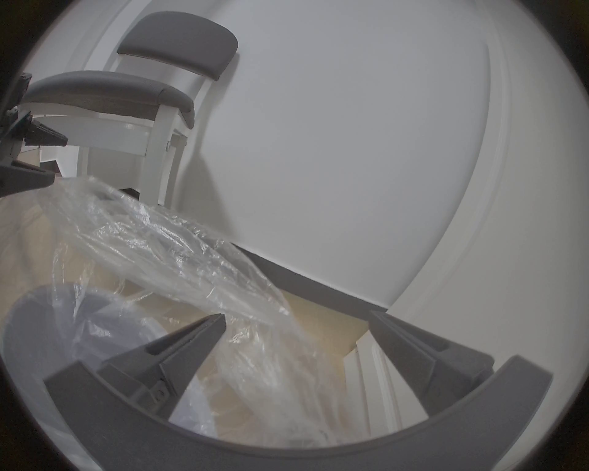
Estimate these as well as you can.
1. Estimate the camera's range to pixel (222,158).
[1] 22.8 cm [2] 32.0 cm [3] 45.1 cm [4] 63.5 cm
[3] 45.1 cm
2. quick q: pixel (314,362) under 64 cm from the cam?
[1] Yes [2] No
[1] Yes
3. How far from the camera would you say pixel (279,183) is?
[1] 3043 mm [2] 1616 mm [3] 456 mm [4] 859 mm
[3] 456 mm
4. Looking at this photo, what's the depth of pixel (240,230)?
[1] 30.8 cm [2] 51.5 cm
[2] 51.5 cm
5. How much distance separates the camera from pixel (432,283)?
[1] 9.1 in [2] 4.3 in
[1] 9.1 in
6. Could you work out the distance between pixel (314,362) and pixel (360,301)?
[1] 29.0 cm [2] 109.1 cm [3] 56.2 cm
[1] 29.0 cm
